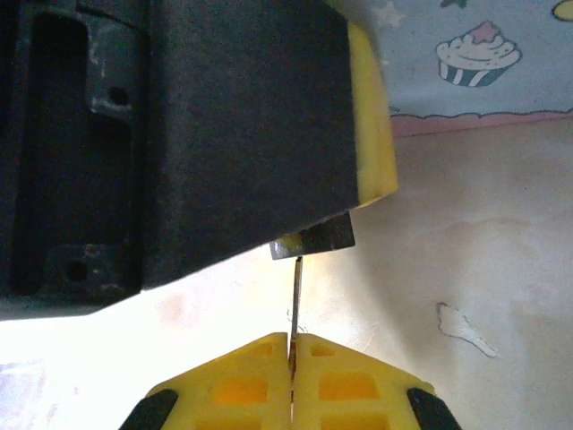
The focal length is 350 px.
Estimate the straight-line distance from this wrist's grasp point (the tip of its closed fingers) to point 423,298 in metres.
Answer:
0.04

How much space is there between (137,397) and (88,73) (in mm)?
159

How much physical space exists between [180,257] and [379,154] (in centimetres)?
4.2

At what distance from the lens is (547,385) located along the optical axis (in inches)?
2.91

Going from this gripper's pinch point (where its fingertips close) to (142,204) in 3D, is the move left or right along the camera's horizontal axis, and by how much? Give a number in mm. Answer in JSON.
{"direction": "left", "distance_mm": 23}

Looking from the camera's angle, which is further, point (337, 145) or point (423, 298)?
point (423, 298)

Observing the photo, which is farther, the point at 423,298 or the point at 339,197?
the point at 423,298

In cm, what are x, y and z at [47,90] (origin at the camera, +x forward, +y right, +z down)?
(5.1, -3.5, -1.9)

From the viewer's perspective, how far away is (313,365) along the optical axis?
0.240ft

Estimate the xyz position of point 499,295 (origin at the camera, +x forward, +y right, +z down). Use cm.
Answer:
(8.5, 5.2, 1.9)

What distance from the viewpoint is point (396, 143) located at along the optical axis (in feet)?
0.39

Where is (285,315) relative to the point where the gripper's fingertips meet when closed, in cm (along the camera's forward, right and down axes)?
(3.1, -0.1, -0.1)

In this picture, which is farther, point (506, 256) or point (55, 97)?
point (506, 256)

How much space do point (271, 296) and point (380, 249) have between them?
45 millimetres

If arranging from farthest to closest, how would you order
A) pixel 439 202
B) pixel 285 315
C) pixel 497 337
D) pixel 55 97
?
pixel 285 315 > pixel 439 202 > pixel 497 337 > pixel 55 97

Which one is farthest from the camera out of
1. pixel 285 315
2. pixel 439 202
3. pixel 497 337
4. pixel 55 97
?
pixel 285 315

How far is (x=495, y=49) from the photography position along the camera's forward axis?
7.2 cm

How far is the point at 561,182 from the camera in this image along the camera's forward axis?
8.4 cm

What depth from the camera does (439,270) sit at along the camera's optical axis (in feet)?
0.32

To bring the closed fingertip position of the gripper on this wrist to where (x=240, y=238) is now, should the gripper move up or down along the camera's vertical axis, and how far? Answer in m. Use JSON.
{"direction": "up", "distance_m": 0.032}

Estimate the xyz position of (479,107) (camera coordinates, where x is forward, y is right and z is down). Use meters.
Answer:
(0.093, 0.051, -0.029)

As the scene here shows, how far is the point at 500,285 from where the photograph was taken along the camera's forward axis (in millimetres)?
85

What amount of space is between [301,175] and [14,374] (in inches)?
13.14

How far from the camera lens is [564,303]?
0.251 feet

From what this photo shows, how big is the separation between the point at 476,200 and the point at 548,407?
0.05m

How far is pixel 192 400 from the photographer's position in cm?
6.1
